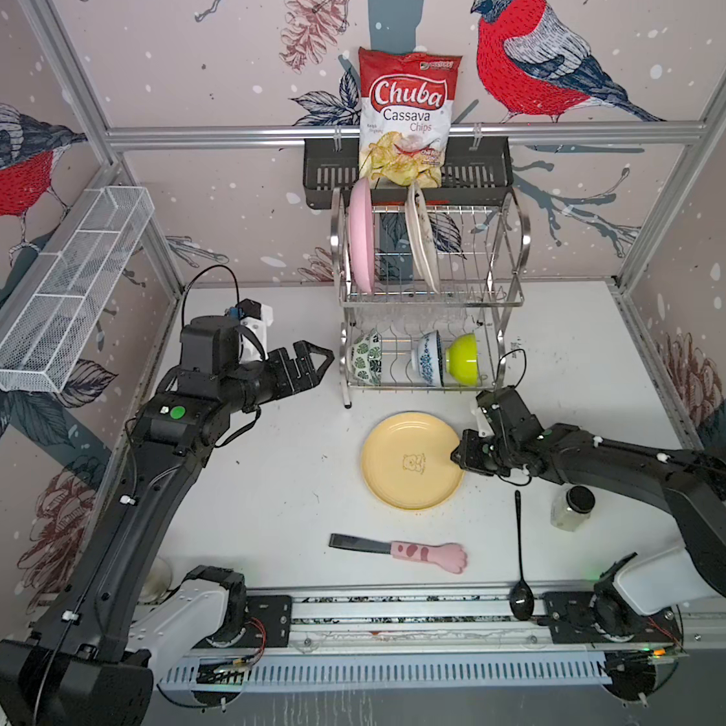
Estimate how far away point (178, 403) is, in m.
0.512
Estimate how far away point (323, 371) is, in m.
0.662
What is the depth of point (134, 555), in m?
0.424
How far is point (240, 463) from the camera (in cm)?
92.2
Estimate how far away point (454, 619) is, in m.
0.757
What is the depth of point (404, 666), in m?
0.712
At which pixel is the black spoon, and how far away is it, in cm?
(522, 604), 75.9 cm
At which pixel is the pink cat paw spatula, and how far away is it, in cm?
(448, 556), 79.4 cm
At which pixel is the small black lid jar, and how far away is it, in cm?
(561, 516), 79.6 cm
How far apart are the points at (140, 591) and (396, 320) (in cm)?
72.8
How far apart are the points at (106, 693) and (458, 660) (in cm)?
53.7
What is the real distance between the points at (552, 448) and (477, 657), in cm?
36.0
